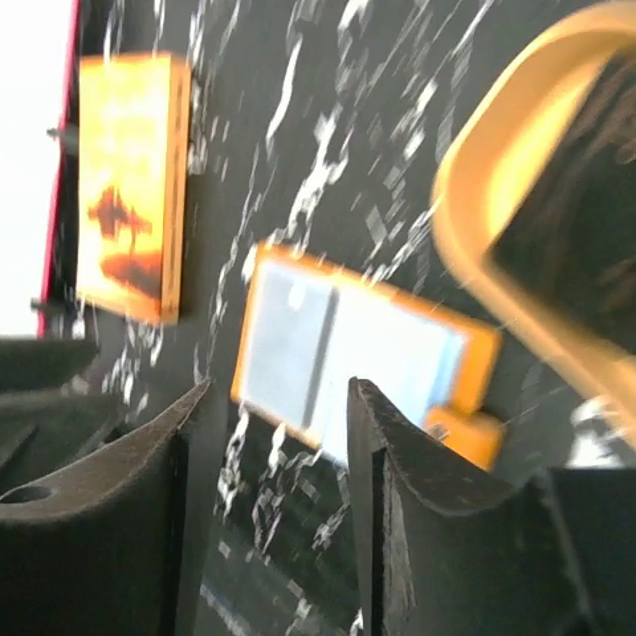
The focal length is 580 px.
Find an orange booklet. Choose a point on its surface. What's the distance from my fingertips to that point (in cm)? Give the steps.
Where the fingertips would meet: at (281, 392), depth ≈ 14.9 cm
Orange booklet: at (134, 125), depth ≈ 39.3 cm
Forward = object depth - fingertip depth = 39.3 - 14.9 = 24.4 cm
Right of the fingertips ≈ -11.4 cm
Down from the fingertips ≈ -15.4 cm
Straight-line distance = √(forward² + right² + down²) = √(24.4² + (-11.4)² + (-15.4)²) = 31.0 cm
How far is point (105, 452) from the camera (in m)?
0.09
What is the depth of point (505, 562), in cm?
4.2
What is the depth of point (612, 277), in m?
0.20
